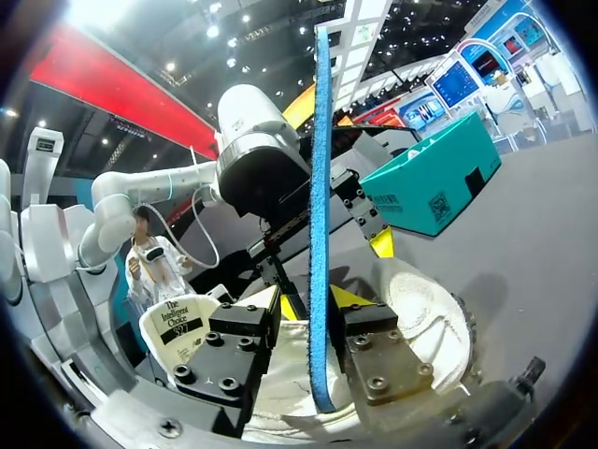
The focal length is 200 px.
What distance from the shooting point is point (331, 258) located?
0.59 m

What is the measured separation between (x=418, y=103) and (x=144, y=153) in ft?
29.28

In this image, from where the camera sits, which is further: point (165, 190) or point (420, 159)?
point (165, 190)

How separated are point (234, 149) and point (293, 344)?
153mm

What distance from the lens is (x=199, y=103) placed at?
4.38 m

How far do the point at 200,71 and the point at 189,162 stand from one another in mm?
2938

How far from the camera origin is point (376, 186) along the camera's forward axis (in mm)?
440

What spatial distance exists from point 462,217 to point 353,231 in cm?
45.1

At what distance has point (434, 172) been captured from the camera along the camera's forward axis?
28.5 centimetres

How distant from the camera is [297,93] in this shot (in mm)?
5708

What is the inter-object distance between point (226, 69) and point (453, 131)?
5682 millimetres

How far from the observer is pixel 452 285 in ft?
0.56

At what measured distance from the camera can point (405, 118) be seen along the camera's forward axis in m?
5.61

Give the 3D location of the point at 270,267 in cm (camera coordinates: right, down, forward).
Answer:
(-3.2, 5.2, 19.0)

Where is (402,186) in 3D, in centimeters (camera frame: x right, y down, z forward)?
(17.5, -5.1, 31.8)

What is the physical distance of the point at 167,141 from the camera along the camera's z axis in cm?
442.1

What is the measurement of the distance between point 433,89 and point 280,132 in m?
7.72

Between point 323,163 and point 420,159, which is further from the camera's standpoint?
point 420,159

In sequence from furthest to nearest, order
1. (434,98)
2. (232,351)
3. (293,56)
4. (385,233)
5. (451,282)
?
(434,98) → (293,56) → (451,282) → (385,233) → (232,351)

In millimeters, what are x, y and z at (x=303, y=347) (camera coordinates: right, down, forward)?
(0, 94, 119)

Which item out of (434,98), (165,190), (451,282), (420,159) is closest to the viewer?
(451,282)

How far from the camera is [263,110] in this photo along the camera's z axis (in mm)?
229

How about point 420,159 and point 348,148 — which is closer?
point 420,159
